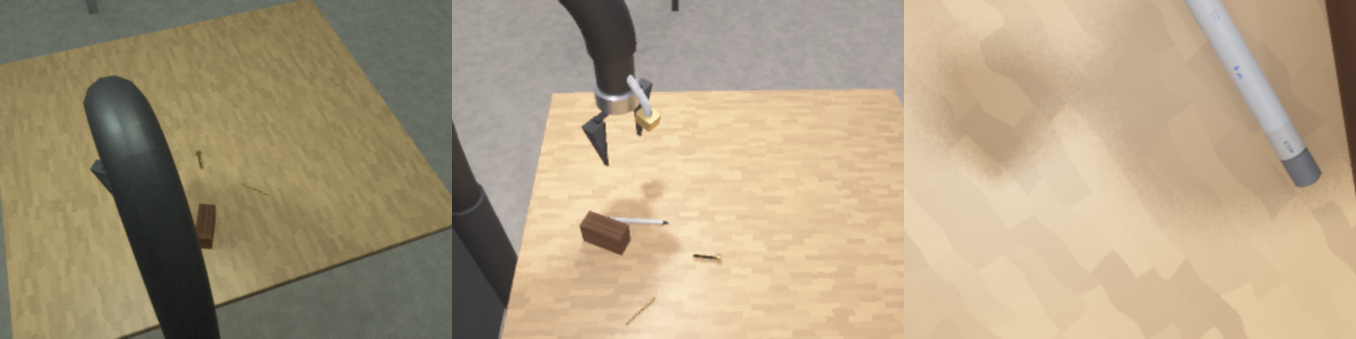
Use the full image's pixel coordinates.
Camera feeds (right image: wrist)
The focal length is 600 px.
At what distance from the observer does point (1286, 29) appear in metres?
0.24

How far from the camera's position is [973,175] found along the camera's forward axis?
0.773 feet

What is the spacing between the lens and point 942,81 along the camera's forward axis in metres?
0.23

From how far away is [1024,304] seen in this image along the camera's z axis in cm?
24.8

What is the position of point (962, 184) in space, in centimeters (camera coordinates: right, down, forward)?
(-6.7, 0.6, 23.6)

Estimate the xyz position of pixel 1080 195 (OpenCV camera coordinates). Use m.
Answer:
(-0.020, 0.010, 0.241)

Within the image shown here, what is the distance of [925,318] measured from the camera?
245 millimetres

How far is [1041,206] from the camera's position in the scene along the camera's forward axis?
0.24m

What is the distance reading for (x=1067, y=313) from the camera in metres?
0.25

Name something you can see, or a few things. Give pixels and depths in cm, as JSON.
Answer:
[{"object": "pen", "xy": [1221, 31], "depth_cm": 22.3}]

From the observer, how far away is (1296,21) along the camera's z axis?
235 mm
